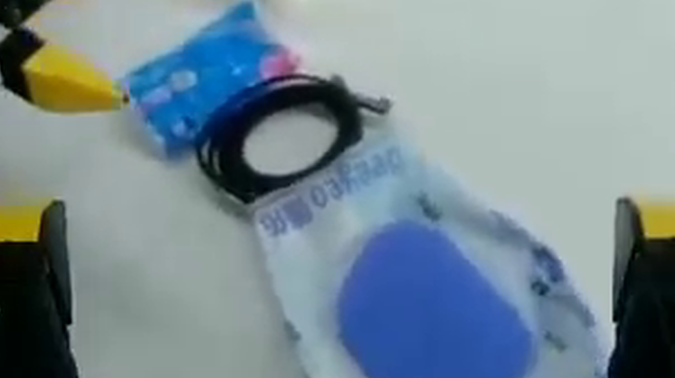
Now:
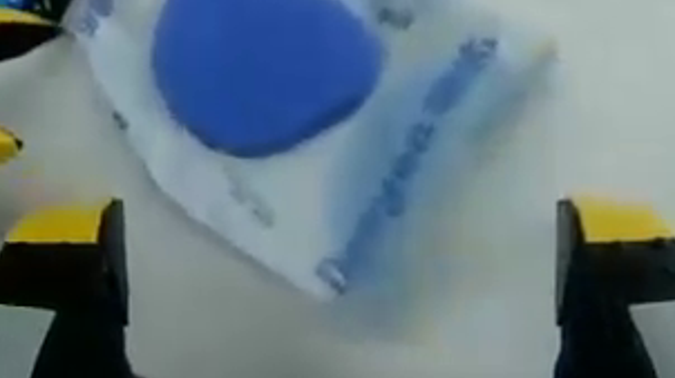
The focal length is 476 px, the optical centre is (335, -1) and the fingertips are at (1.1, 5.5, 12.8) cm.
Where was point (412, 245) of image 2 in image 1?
out of view
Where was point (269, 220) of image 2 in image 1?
out of view
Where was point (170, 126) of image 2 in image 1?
[340, 352]
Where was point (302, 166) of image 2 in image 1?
out of view
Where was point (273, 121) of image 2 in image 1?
out of view
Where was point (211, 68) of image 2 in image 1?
[391, 321]
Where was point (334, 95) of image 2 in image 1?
out of view
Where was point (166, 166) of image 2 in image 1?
out of view
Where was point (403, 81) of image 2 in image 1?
out of view
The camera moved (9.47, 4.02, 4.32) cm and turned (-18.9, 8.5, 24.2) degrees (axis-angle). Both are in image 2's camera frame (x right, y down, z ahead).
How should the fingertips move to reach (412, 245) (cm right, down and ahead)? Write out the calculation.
Same point in image 1: out of view, so can't triangulate
Depth ≈ 13.2 cm
Right of the camera ≈ 2.4 cm
Down from the camera ≈ 7.6 cm
From the fingertips = (right, down, depth) − fingertips = (2.4, 7.6, 13.2) − (1.1, 5.5, 12.8) = (1.3, 2.1, 0.4) cm
Between the fingers? no
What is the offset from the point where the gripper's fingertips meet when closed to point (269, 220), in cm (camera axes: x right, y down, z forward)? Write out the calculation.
Same point in image 1: out of view, so can't triangulate
Depth ≈ 14.2 cm
Right of the camera ≈ -2.2 cm
Down from the camera ≈ 7.2 cm
From the fingertips = (right, down, depth) − fingertips = (-2.2, 7.2, 14.2) − (1.1, 5.5, 12.8) = (-3.3, 1.7, 1.4) cm
Between the fingers? maybe
